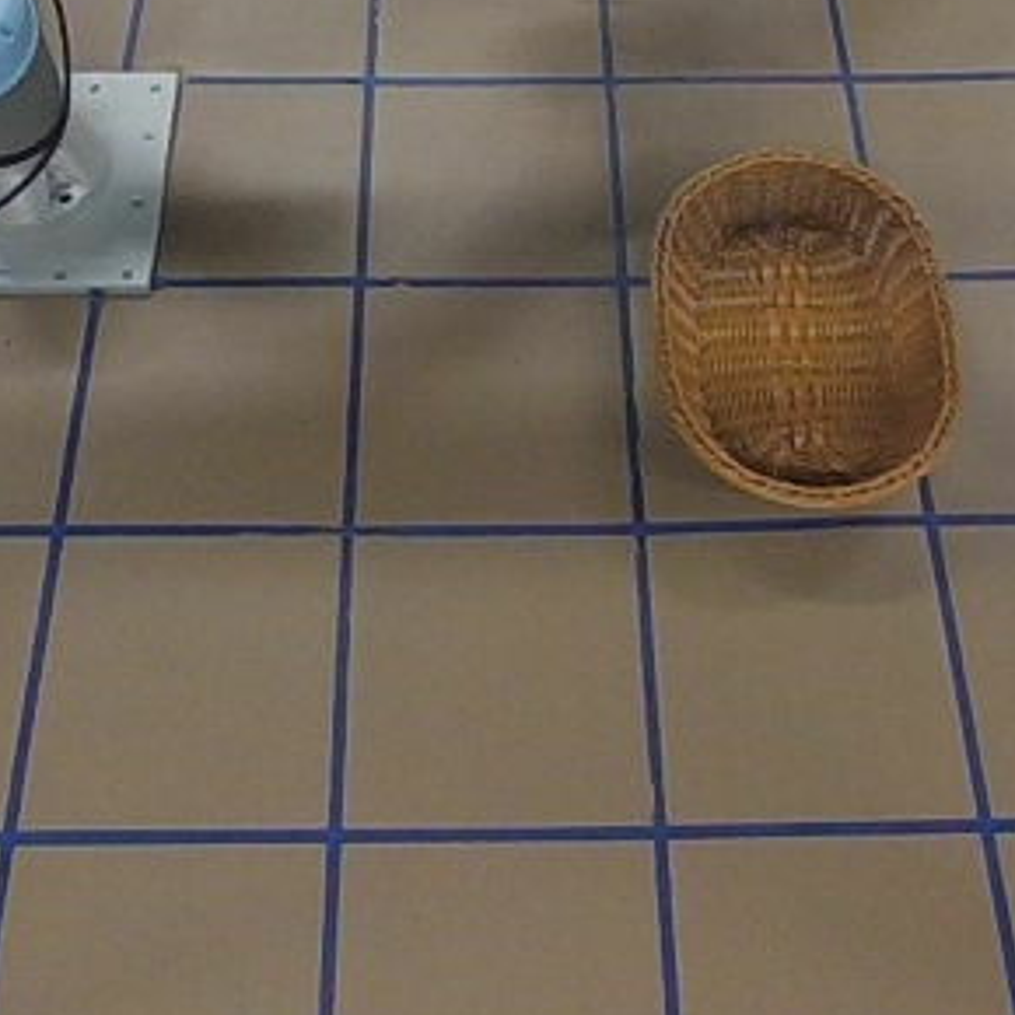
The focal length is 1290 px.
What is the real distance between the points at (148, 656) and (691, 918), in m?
0.451
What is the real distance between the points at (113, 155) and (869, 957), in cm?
91.9
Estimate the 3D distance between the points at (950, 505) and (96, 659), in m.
0.701
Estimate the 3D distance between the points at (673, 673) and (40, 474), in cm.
54.8
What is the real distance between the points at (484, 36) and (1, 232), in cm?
51.2
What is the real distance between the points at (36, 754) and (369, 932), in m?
0.285
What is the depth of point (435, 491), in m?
1.081
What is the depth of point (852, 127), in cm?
126.3
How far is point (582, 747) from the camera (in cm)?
97.5
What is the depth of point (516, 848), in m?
0.940
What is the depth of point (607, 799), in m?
0.954
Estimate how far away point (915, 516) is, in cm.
106.2
